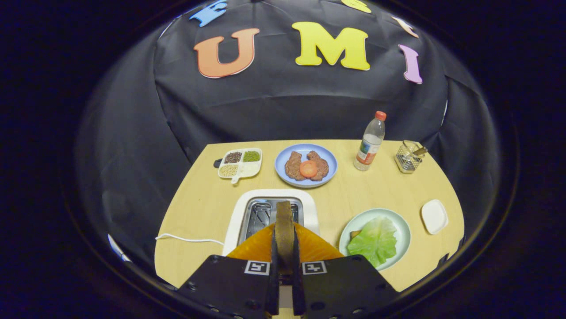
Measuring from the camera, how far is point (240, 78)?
50.2 cm

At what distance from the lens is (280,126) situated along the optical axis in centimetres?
67.9

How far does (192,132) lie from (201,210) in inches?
21.14

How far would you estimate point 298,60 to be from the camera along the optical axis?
46.4 centimetres

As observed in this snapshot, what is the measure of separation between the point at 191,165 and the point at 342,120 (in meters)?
0.94

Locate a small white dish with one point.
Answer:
[434,216]

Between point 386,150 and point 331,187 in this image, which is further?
point 386,150

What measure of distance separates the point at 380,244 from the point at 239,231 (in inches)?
11.59

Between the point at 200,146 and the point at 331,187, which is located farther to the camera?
the point at 200,146

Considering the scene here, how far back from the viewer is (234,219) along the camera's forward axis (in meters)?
0.17

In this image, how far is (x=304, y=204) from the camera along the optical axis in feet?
0.61

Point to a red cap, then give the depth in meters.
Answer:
[381,116], 0.313 meters

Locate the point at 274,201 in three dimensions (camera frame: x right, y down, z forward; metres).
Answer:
(-0.018, 0.065, 0.198)

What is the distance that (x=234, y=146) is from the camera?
587 millimetres

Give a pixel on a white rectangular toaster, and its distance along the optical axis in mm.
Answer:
(241,210), 181 mm

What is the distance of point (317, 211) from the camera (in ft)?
1.13

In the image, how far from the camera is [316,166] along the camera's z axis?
0.46m

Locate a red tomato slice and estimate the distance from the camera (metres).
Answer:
(308, 169), 0.438 metres

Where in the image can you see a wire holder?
[409,156]

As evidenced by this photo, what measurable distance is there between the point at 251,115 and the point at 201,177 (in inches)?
15.54

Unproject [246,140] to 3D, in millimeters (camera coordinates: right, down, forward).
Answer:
(-214, -132, 712)

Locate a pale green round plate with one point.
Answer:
[404,230]

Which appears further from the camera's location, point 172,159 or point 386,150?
point 172,159
